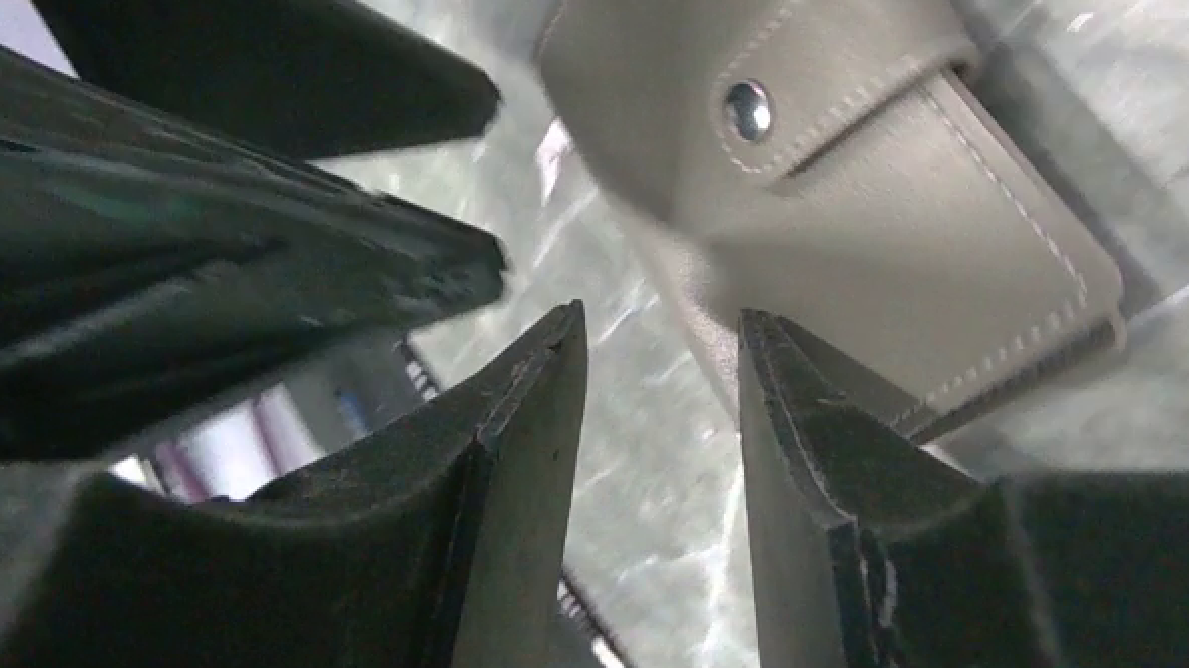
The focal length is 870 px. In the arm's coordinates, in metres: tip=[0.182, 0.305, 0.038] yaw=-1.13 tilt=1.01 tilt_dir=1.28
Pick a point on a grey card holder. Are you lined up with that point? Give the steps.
Grey card holder: at (756, 55)
Spot straight below the gripper: (724, 305)
Error right in the image: about 0.016 m
Error up in the image: about 0.046 m
Image right, in the arm's axes = (cos(yaw), sin(yaw)) = (cos(-1.13), sin(-1.13)) = (0.427, -0.904)
Image up, in the arm's axes = (-sin(yaw), cos(yaw)) = (0.904, 0.427)
Move = error right * image right + error up * image up = 0.016 * (0.427, -0.904) + 0.046 * (0.904, 0.427) = (0.048, 0.005) m
Goal = tip + move = (0.182, 0.305) + (0.048, 0.005) = (0.230, 0.310) m
Distance to move = sqrt(0.048^2 + 0.005^2) = 0.048 m
Lined up (within 0.02 m)? 0.048 >= 0.02, so no
